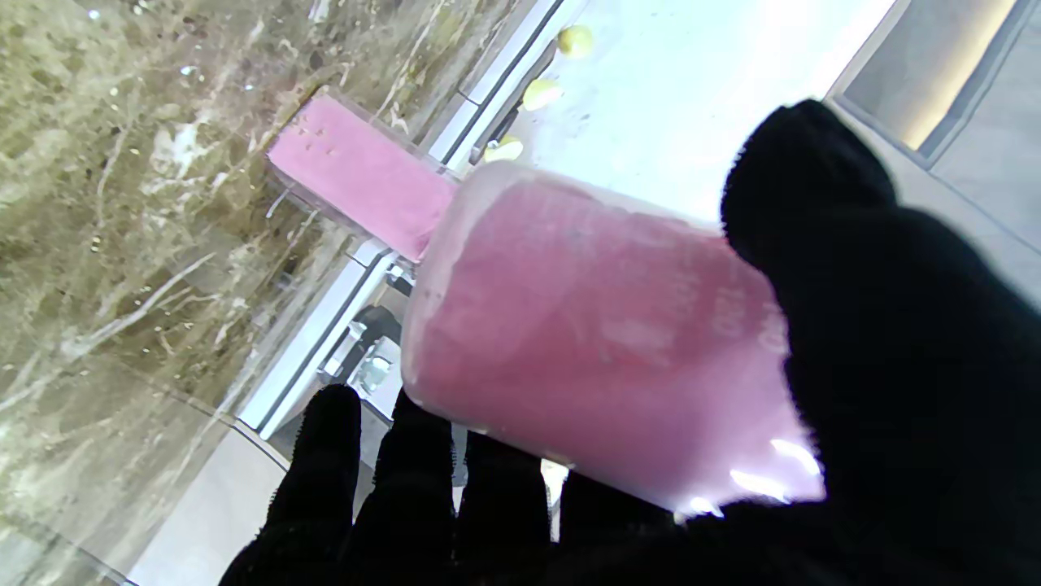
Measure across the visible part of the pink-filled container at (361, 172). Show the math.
Real size ≈ 6.0 cm
Edge pixels: (336, 219), (390, 130)
Size in the image = √((390 − 336)² + (219 − 130)²) = 104 px
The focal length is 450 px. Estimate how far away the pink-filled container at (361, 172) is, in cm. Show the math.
Depth = focal length × real size / size in the image = 450 × 6.0 / 104 = 26.0 cm
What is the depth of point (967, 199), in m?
0.515
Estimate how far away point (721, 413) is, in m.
0.079
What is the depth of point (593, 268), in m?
0.081
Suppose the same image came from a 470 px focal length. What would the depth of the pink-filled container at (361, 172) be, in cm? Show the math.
Depth = focal length × real size / size in the image = 470 × 6.0 / 104 = 27.1 cm
